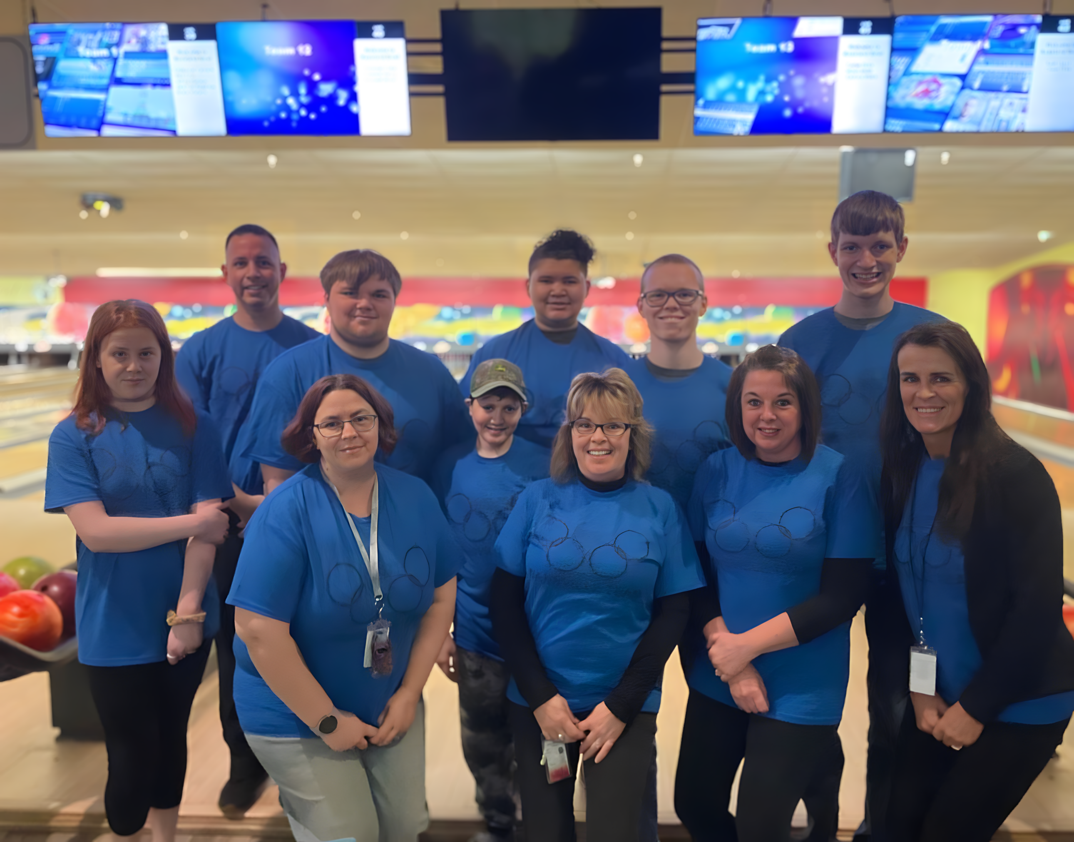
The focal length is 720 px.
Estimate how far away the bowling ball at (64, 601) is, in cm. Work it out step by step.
Edges: (63, 570), (61, 638)
Real size ≈ 19.2 cm
Size in pixels = sqrt((63 - 61)^2 + (638 - 570)^2) = 68 px
Distance from the camera = focal length * real size / size in pixels = 720 * 19.2 / 68 = 203.3 cm
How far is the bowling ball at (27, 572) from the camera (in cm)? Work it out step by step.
Edges: (2, 567), (53, 570)
Real size ≈ 16.3 cm
Size in pixels = sqrt((53 - 2)^2 + (570 - 567)^2) = 51 px
Distance from the camera = focal length * real size / size in pixels = 720 * 16.3 / 51 = 230.1 cm
